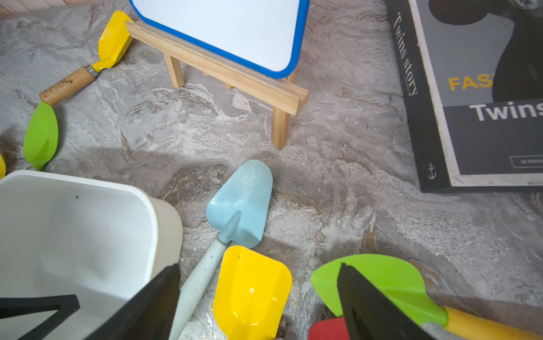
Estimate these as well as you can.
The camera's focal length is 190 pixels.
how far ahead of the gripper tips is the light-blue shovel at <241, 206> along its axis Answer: Around 12.0 centimeters forward.
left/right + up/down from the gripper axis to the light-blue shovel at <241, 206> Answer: The in-plane displacement from the gripper axis to the light-blue shovel at <241, 206> amounts to 2.4 centimeters left and 5.1 centimeters down.
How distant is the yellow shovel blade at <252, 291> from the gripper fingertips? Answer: About 12.3 centimeters straight-line.
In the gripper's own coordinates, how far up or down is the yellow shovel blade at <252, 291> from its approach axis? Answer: For the arm to point straight at the yellow shovel blade at <252, 291>, its up/down shift in the gripper frame is 10.7 centimeters down.
